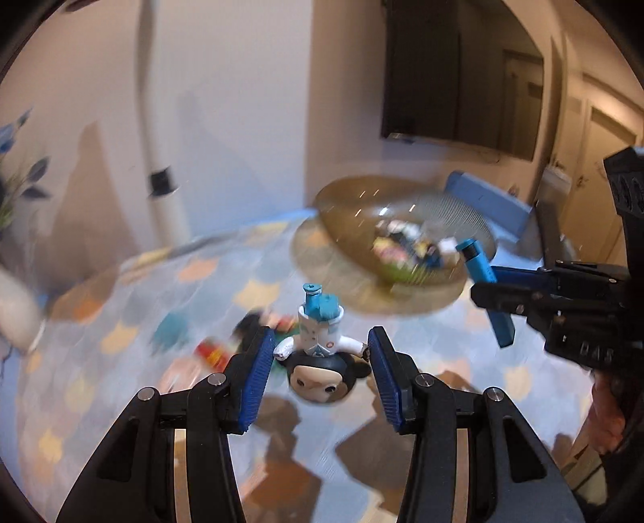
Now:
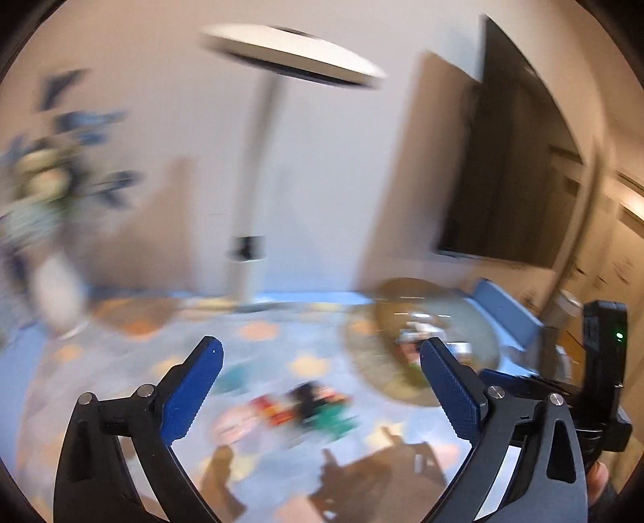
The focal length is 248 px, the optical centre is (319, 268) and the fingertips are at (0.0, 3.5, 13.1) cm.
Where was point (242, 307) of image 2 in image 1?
[176, 251]
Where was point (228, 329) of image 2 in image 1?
[164, 278]
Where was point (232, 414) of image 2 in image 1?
[175, 369]
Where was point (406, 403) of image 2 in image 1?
[385, 315]
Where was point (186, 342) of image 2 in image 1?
[126, 306]
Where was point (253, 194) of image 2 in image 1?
[148, 125]
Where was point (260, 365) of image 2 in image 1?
[199, 307]
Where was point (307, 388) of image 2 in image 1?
[255, 320]
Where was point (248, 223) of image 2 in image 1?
[150, 158]
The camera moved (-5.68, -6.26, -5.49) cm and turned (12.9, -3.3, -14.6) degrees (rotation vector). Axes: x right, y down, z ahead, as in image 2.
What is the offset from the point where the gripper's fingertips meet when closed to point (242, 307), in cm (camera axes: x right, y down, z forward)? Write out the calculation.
In image 1: (176, 251)
Lens distortion: too large to triangulate
Estimated depth ≈ 37.0 cm
Right of the camera ≈ -11.9 cm
Down from the camera ≈ 6.1 cm
Offset = (right, down, depth) - fingertips = (-11.9, 6.1, 37.0) - (0.0, 3.5, 13.1) = (-11.9, 2.6, 23.9) cm
Between the fingers? no
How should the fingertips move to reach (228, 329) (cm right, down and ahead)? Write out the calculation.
In image 1: (164, 278)
Lens distortion: too large to triangulate
Estimated depth ≈ 34.1 cm
Right of the camera ≈ -13.4 cm
Down from the camera ≈ 9.0 cm
Offset = (right, down, depth) - fingertips = (-13.4, 9.0, 34.1) - (0.0, 3.5, 13.1) = (-13.4, 5.5, 21.0) cm
Between the fingers? no
